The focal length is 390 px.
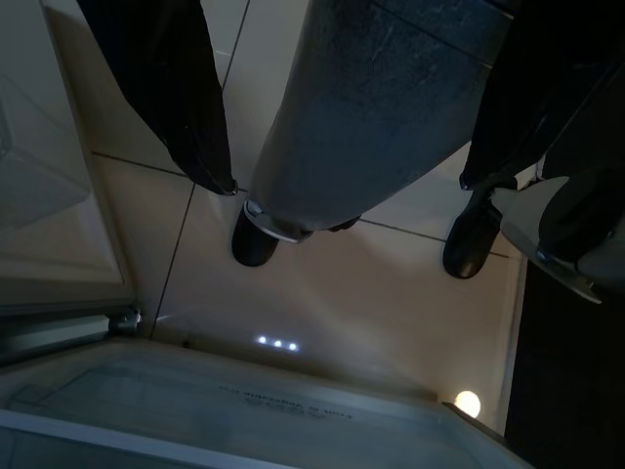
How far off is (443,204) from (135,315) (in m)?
0.499

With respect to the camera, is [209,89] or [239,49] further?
[239,49]

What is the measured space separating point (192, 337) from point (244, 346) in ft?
0.254

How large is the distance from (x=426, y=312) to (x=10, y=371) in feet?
1.708

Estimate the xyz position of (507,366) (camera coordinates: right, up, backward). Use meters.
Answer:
(0.307, -0.193, -0.613)

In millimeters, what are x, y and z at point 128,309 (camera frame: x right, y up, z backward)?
(-251, -86, -520)

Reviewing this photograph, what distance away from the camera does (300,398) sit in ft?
1.586

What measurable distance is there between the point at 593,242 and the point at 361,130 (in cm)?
27.5

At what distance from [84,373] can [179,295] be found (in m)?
0.194

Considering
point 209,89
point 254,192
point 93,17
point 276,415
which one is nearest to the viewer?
point 93,17

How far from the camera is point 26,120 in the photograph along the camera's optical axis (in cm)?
20.8

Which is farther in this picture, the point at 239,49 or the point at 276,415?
the point at 239,49

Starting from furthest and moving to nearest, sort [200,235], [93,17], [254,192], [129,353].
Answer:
[200,235] → [129,353] → [254,192] → [93,17]

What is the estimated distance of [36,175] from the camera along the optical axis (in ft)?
0.705

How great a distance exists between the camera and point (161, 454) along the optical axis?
0.917 feet

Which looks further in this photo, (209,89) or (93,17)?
(209,89)

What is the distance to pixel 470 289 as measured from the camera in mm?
623

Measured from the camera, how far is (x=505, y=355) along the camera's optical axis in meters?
0.617

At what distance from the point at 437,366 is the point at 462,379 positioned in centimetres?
4.6

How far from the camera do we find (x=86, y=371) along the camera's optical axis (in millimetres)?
400

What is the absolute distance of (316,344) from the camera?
1.940 feet

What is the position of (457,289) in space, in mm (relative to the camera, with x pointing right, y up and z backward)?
(230, -71, -621)

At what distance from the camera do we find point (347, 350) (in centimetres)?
59.5
